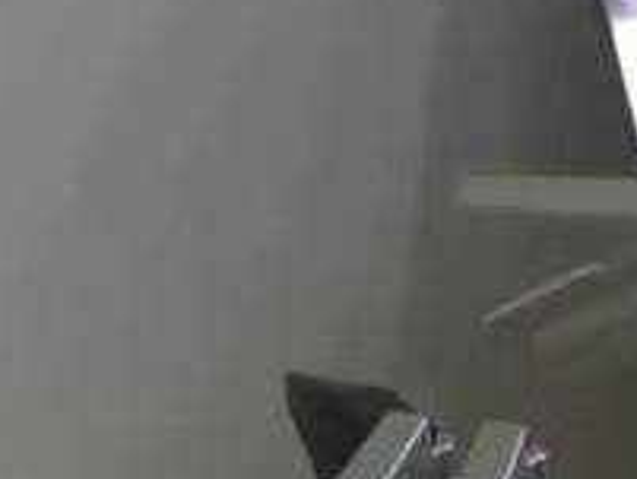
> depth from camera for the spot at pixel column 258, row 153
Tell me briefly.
The camera is 0.639 m from the spot at pixel column 258, row 153.
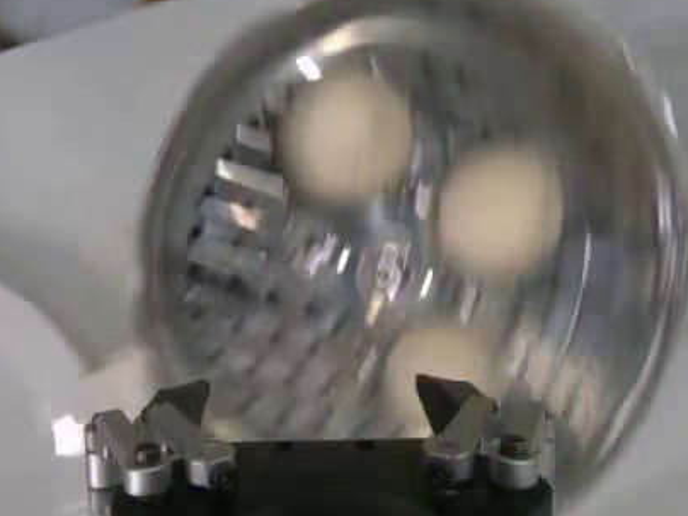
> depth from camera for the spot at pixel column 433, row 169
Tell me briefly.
The camera is 0.359 m from the spot at pixel column 433, row 169.
